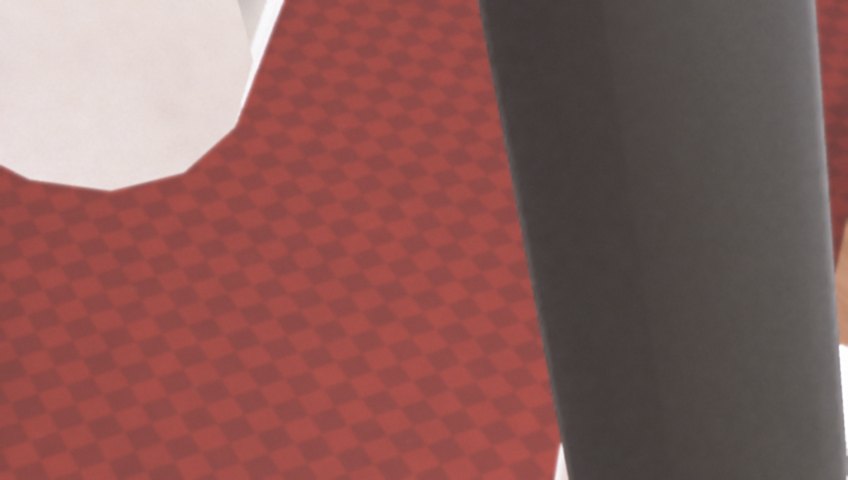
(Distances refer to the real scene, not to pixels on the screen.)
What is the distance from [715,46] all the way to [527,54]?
1.40 inches

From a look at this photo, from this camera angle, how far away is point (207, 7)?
43.3 centimetres

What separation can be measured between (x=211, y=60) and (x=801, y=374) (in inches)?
5.56

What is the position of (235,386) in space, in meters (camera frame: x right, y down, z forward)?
(-0.192, 0.149, 2.117)

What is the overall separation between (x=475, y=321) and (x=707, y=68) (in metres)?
1.826

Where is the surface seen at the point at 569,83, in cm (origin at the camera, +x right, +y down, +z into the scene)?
(2.7, -2.9, 38.9)

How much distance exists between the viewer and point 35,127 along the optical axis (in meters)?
0.461

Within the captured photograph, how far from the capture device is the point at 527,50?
39.0cm

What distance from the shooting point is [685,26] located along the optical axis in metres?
0.375

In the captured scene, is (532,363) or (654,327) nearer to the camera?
(654,327)

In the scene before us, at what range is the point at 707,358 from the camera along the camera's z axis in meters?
0.425

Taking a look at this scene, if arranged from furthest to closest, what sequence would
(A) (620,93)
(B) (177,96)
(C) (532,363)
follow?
(C) (532,363) > (B) (177,96) > (A) (620,93)

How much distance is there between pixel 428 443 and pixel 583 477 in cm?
160.5

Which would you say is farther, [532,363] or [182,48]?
[532,363]

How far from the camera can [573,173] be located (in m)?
0.403

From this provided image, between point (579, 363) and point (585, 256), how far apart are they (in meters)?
0.034

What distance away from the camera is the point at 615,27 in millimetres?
376

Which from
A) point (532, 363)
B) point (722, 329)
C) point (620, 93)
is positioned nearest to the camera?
point (620, 93)

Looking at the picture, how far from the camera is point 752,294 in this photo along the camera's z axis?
41.8 cm

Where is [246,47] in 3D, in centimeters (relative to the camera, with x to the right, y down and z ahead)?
(-3.7, -4.0, 43.8)

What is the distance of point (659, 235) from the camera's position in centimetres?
40.5

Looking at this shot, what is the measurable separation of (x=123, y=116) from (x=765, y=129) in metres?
0.143
